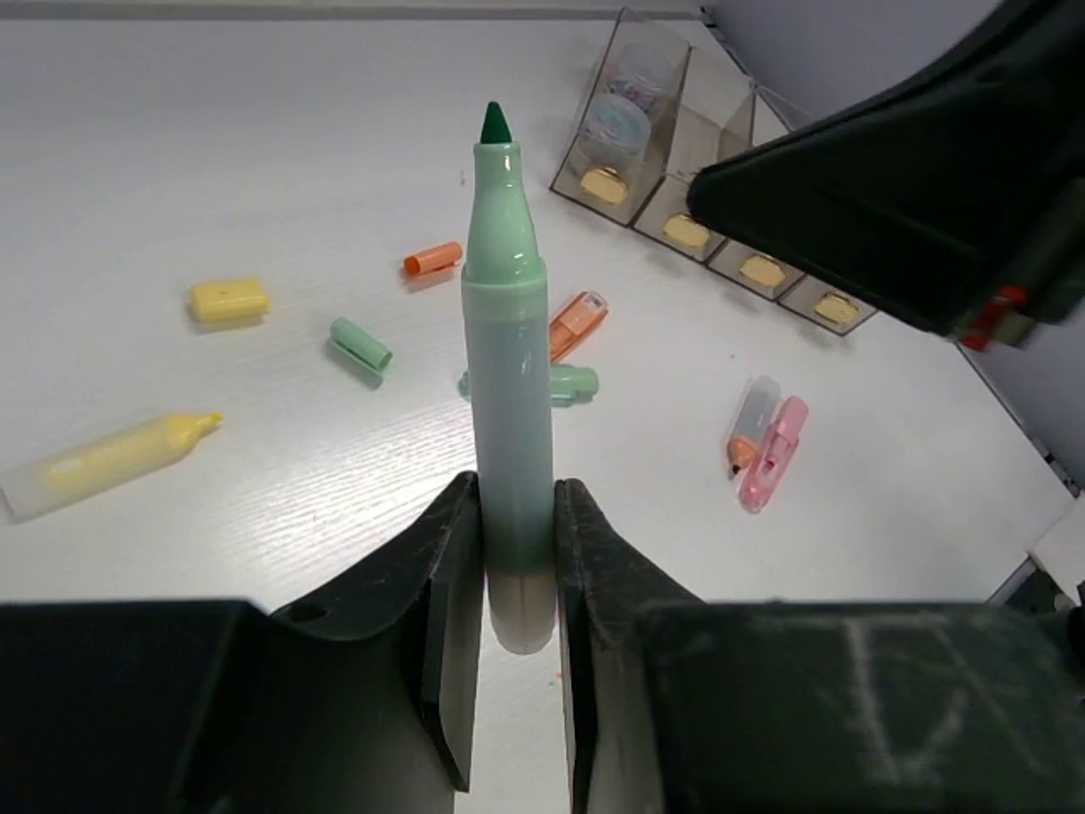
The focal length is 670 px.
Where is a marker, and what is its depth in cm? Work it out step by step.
Location: (506, 326)
Edges: (470, 379), (549, 376)
Span in pixels = sqrt((549 - 470)^2 + (379 - 376)^2) = 79 px
True span ≈ 1.3 cm
Depth = focal length * true span / span in pixels = 670 * 1.3 / 79 = 11.0 cm
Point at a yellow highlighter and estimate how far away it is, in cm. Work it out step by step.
Location: (39, 487)
Edges: (105, 438), (121, 483)
Span in pixels = sqrt((121 - 105)^2 + (483 - 438)^2) = 48 px
True span ≈ 2.4 cm
Depth = focal length * true span / span in pixels = 670 * 2.4 / 48 = 33.5 cm
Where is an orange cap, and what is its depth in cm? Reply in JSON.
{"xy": [585, 312], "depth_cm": 50.3}
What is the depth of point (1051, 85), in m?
0.160
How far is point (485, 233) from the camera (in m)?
0.099
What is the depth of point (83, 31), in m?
0.464
